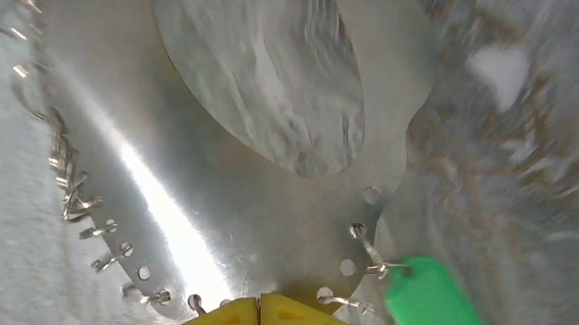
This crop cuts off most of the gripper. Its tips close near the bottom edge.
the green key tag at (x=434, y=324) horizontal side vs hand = right
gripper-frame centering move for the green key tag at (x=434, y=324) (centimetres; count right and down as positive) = (5.5, 2.5)
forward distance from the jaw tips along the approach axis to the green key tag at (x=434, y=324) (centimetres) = 2.1
